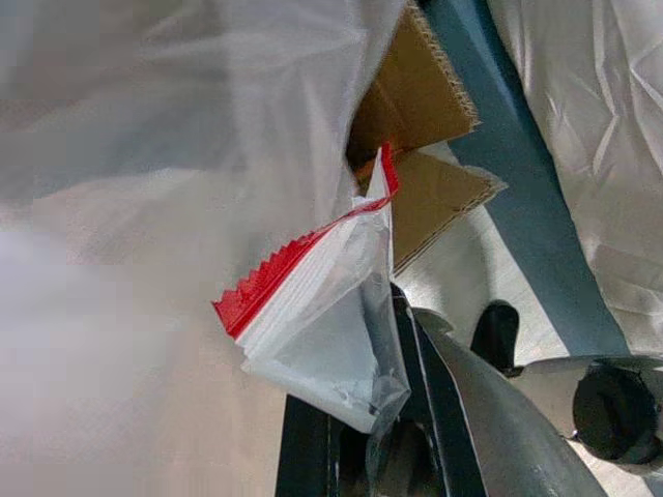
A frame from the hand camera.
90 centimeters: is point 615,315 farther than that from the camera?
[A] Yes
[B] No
[B]
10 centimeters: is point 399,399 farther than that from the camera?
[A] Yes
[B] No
[B]
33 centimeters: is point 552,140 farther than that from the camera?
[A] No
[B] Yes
[B]
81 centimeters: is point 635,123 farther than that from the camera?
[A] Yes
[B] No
[B]
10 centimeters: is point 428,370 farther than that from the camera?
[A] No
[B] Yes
[A]
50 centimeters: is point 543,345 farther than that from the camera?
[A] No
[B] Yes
[B]
